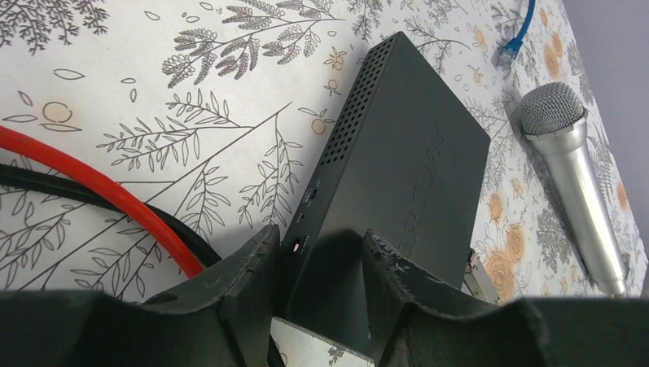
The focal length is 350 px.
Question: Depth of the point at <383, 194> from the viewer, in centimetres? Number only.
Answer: 16.3

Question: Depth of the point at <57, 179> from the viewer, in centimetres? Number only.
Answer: 11.0

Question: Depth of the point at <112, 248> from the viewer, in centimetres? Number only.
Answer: 11.8

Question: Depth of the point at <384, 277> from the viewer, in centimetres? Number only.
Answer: 9.2

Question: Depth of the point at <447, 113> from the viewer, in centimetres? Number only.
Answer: 20.5

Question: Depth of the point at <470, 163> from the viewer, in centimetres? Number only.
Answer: 21.1

